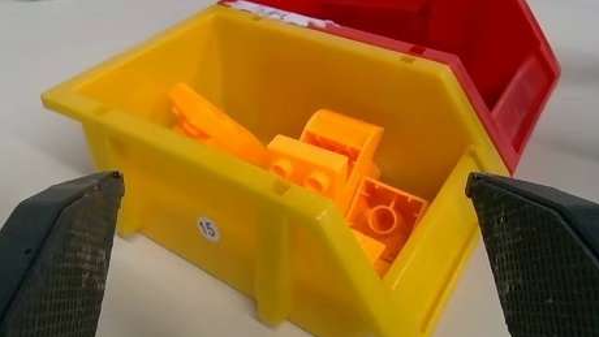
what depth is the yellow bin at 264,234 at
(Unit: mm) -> 175
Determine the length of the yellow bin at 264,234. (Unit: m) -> 0.18
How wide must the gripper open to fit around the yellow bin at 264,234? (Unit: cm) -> 13
